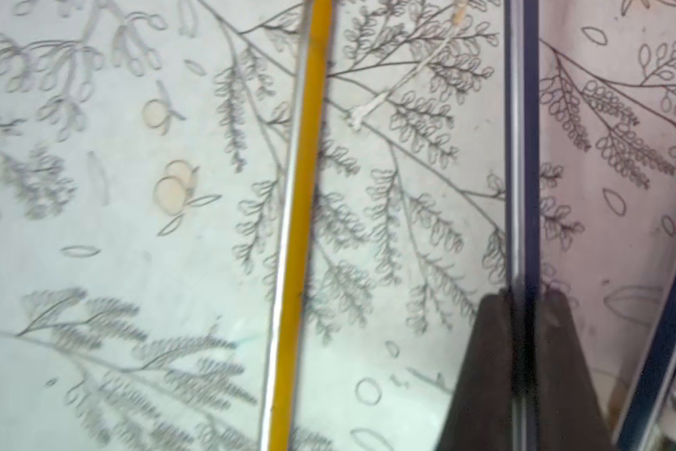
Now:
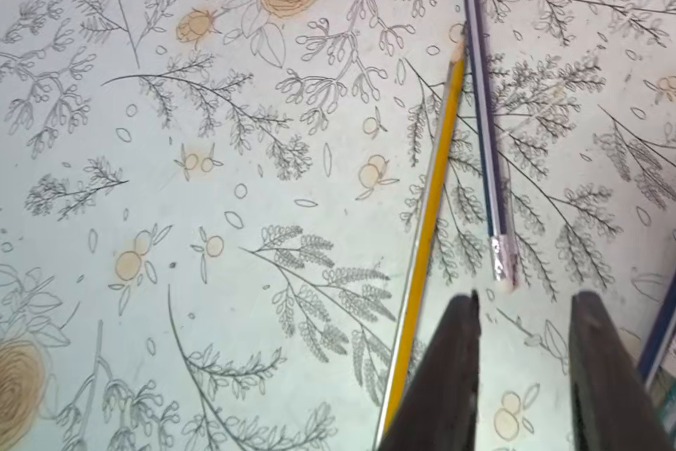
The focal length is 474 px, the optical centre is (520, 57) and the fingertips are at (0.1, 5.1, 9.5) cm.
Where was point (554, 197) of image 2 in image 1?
[471, 190]
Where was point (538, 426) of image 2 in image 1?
out of view
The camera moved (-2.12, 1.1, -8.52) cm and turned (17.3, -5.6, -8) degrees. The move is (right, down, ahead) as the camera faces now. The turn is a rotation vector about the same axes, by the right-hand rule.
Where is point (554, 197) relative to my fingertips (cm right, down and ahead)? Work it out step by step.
Same point in image 1: (471, 190)
Lens distortion: small
With the camera's turn undone = (471, 190) rotated by (-17.3, 5.6, 8) degrees = (483, 356)
Shift in y = 356 - 197 = 159 px
Pixels from centre = 356 - 57 = 299 px
Depth = (focal length × move down - pixels from centre × move ahead) / shift = (474 × 1.1 - 299 × (-8.52)) / 159 = (521.4 - (-2547.48)) / 159 = 3068.88 / 159 = 19.3 cm
Right of the camera ≈ 1.4 cm
Down from the camera ≈ 5.3 cm
From the fingertips = (right, down, depth) - fingertips = (1.4, 5.3, 19.3) - (0.1, 5.1, 9.5) = (1.3, 0.2, 9.8) cm
If I closed now, would that point be between the fingertips? no
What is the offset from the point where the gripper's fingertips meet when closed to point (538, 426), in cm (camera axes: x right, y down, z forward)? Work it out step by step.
Same point in image 1: out of view, so can't triangulate
Depth ≈ 16.4 cm
Right of the camera ≈ 0.6 cm
Down from the camera ≈ 11.9 cm
From the fingertips = (right, down, depth) - fingertips = (0.6, 11.9, 16.4) - (0.1, 5.1, 9.5) = (0.5, 6.8, 6.9) cm
If I closed now, would that point be between the fingertips? no
